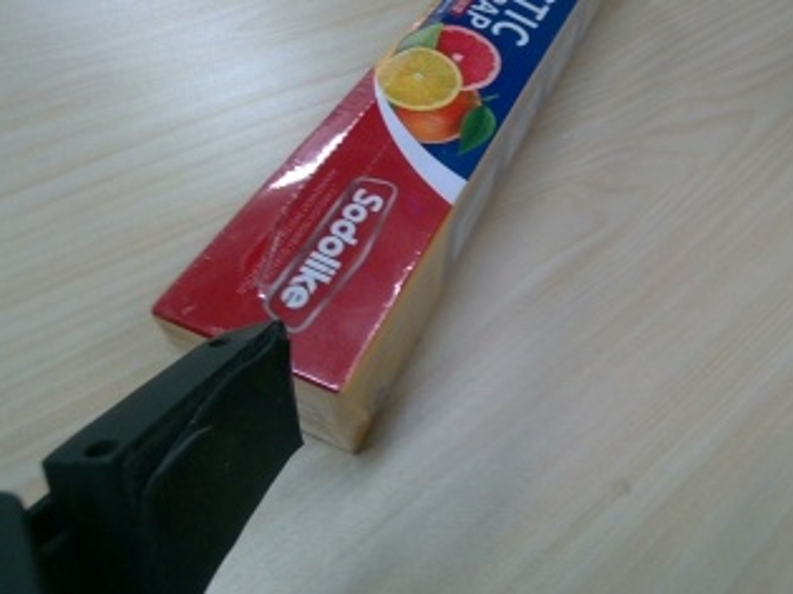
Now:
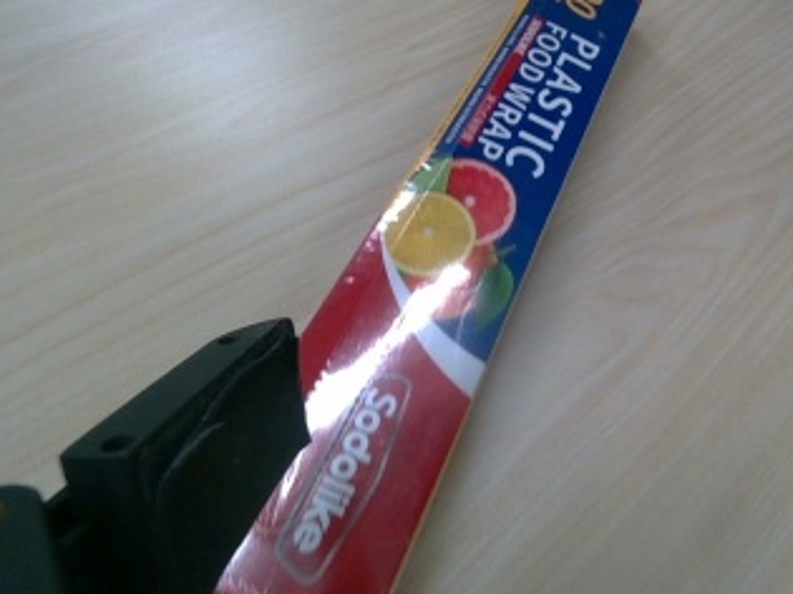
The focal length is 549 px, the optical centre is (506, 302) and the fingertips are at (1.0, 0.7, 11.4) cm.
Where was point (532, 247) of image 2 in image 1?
[514, 100]
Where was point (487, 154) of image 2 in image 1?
[474, 24]
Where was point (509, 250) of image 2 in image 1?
[493, 97]
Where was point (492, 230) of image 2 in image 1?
[477, 81]
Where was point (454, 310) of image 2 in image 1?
[439, 138]
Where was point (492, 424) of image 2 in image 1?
[474, 281]
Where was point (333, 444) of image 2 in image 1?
[321, 228]
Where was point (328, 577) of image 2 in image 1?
[311, 330]
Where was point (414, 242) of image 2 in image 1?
[404, 83]
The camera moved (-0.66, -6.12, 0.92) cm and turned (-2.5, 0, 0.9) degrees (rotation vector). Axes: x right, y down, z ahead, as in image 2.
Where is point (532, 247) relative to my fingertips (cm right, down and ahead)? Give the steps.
In image 1: (514, 100)
Lens distortion: small
Corrected for the turn = (514, 100) rotated by (2.5, 0, -0.9) degrees = (511, 72)
Parallax in y = 72 − 247 = -175 px
Pixels from centre = 72 − 302 = -230 px
Depth = (focal length × move down − pixels from centre × move ahead) ÷ parallax = (549 × (-6.12) − (-230) × 0.92) ÷ (-175) = (-3359.88 − (-211.6)) ÷ (-175) = -3148.28 ÷ (-175) = 18.0 cm
Right of the camera = (x − centre x) × depth ÷ focal length = (532 − 506) × 18.0 ÷ 549 = 0.9 cm
Down from the camera = (y − centre y) × depth ÷ focal length = (247 − 302) × 18.0 ÷ 549 = -1.8 cm
Offset = (right, down, depth) − fingertips = (0.9, -1.8, 18.0) − (1.0, 0.7, 11.4) = (-0.1, -2.5, 6.6) cm
Between the fingers? no
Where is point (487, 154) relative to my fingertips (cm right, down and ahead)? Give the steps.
In image 1: (474, 24)
Lens distortion: small
Corrected for the turn = (474, 24) rotated by (2.5, 0, -0.9) degrees = (469, -6)
Parallax in y = -6 − 154 = -160 px
Pixels from centre = -6 − 302 = -308 px
Depth = (focal length × move down − pixels from centre × move ahead) ÷ parallax = (549 × (-6.12) − (-308) × 0.92) ÷ (-160) = (-3359.88 − (-283.36)) ÷ (-160) = -3076.52 ÷ (-160) = 19.2 cm
Right of the camera = (x − centre x) × depth ÷ focal length = (487 − 506) × 19.2 ÷ 549 = -0.7 cm
Down from the camera = (y − centre y) × depth ÷ focal length = (154 − 302) × 19.2 ÷ 549 = -5.2 cm
Offset = (right, down, depth) − fingertips = (-0.7, -5.2, 19.2) − (1.0, 0.7, 11.4) = (-1.7, -5.9, 7.8) cm
Between the fingers? no
